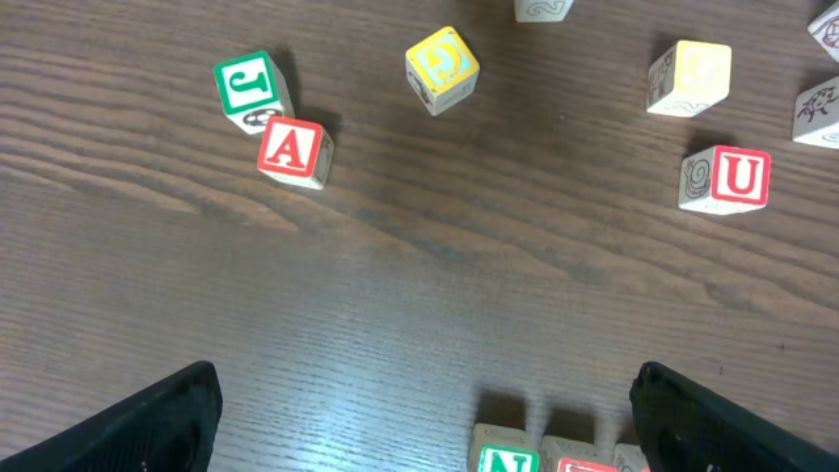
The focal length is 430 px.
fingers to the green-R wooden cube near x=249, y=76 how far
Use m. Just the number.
0.200
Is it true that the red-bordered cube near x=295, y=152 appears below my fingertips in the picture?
no
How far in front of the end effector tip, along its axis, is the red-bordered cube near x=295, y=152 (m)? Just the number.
0.148
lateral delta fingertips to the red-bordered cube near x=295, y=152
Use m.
0.066 left
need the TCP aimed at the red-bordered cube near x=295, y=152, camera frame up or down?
up
